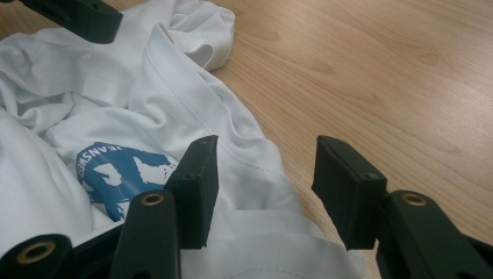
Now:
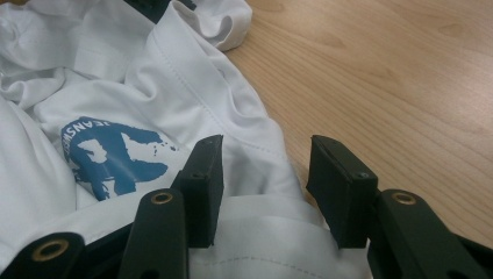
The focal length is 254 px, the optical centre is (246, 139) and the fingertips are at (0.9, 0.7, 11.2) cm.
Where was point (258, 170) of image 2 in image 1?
[259, 188]
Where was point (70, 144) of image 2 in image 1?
[85, 168]
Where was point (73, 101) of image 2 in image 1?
[87, 127]
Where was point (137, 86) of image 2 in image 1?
[145, 112]
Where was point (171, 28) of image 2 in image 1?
[167, 57]
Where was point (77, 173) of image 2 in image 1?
[90, 195]
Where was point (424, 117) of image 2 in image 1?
[407, 139]
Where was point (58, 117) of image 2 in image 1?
[73, 143]
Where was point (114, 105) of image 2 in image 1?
[125, 130]
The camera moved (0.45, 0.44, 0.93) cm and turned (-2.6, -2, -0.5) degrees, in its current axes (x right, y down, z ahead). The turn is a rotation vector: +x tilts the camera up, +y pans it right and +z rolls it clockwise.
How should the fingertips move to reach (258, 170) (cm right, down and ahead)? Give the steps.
Same point in image 1: (259, 188)
Lens distortion: small
Corrected for the turn = (259, 188) rotated by (2.6, 2, 0.5) degrees = (267, 176)
Disparity in x = 267 - 258 = 9 px, too small to triangulate
Estimated depth ≈ 9.2 cm
Right of the camera = (x - centre x) · depth / focal length = (258 - 246) · 9.2 / 254 = 0.4 cm
Down from the camera = (y - centre y) · depth / focal length = (170 - 139) · 9.2 / 254 = 1.1 cm
From the fingertips = (right, down, depth) - fingertips = (0.4, 1.1, 9.2) - (0.9, 0.7, 11.2) = (-0.5, 0.4, -2.0) cm
Between the fingers? yes
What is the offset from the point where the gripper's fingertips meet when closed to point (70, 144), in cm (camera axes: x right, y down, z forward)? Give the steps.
Same point in image 1: (85, 168)
Lens distortion: small
Corrected for the turn = (85, 168) rotated by (2.6, 2, 0.5) degrees = (98, 155)
Disparity in x = 98 - 70 = 28 px
Pixels from centre = 98 - 246 = -148 px
Depth = (focal length · move right - pixels from centre · move ahead) / disparity = (254 · 0.45 - (-148) · 0.93) / 28 = (114.3 - (-137.64)) / 28 = 251.94 / 28 = 9.0 cm
Right of the camera = (x - centre x) · depth / focal length = (70 - 246) · 9.0 / 254 = -6.2 cm
Down from the camera = (y - centre y) · depth / focal length = (144 - 139) · 9.0 / 254 = 0.2 cm
From the fingertips = (right, down, depth) - fingertips = (-6.2, 0.2, 9.0) - (0.9, 0.7, 11.2) = (-7.1, -0.5, -2.2) cm
Between the fingers? no
